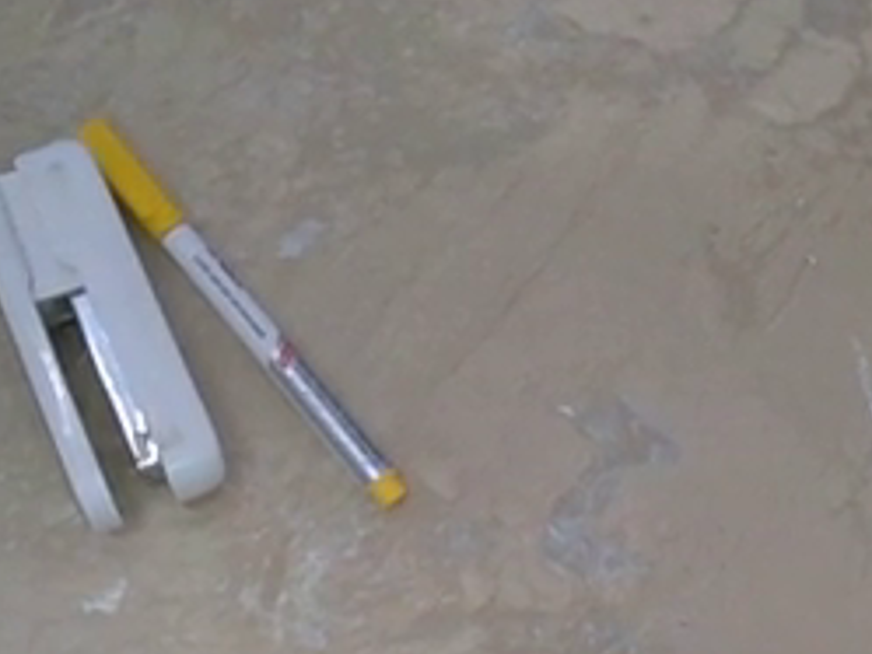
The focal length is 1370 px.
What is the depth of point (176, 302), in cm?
39.2
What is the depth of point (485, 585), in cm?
39.6
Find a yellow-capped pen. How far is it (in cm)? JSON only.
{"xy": [145, 197], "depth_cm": 38.9}
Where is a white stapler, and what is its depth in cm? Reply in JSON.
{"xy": [50, 232], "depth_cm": 36.5}
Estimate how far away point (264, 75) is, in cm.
41.3
